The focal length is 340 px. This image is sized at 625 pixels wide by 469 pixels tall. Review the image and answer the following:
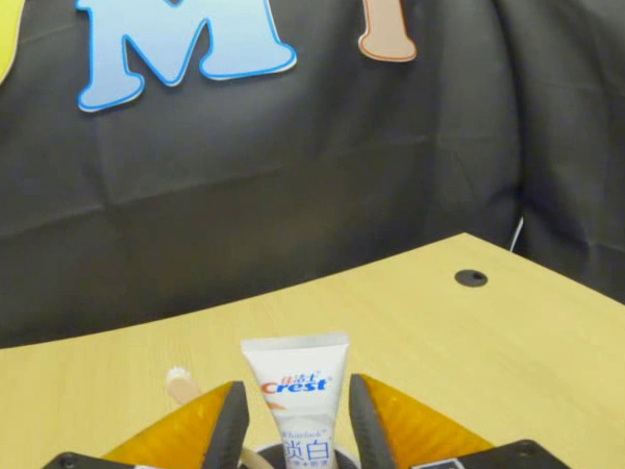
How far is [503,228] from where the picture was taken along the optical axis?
90.6cm

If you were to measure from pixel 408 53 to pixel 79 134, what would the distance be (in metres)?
0.744

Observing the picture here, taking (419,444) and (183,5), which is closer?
(419,444)

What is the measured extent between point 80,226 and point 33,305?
0.712 feet

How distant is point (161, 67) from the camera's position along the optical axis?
0.501m

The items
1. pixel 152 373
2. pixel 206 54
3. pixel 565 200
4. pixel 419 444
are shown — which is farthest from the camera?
pixel 565 200

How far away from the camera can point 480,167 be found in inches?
32.46

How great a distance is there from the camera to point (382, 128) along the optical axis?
716 mm

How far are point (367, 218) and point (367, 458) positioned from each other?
687mm

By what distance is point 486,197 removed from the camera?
85.9 cm

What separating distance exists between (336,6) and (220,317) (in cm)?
76.9

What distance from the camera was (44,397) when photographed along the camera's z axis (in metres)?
0.308

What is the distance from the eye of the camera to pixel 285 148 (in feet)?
2.092

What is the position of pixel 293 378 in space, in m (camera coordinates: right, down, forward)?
(-0.007, 0.063, 0.117)

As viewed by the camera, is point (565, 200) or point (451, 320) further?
point (565, 200)

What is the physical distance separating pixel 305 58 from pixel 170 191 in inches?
16.15

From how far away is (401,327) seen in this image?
459 mm

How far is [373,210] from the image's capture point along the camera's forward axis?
0.751 meters

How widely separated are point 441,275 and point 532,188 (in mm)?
504

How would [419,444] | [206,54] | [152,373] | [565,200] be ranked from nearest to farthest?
1. [419,444]
2. [152,373]
3. [206,54]
4. [565,200]

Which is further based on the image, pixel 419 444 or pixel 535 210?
pixel 535 210

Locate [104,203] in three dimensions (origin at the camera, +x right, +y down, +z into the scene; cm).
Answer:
(-37.0, -6.5, 51.2)

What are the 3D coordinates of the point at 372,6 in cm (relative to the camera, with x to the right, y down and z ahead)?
(15.4, -61.5, 61.0)
